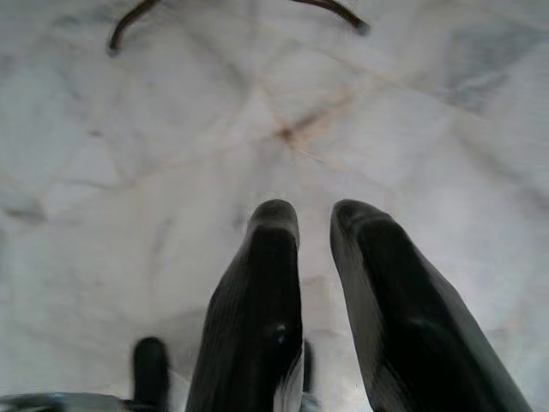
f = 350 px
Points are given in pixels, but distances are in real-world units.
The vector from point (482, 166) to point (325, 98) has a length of 37.4 centimetres.
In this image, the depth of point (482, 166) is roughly 75.2 centimetres.
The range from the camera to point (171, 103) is 83.6 centimetres.
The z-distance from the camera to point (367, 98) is 78.8 centimetres.
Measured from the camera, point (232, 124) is 80.2 centimetres away.
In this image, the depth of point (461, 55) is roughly 80.0 centimetres.
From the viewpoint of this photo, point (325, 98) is 79.2 centimetres away.
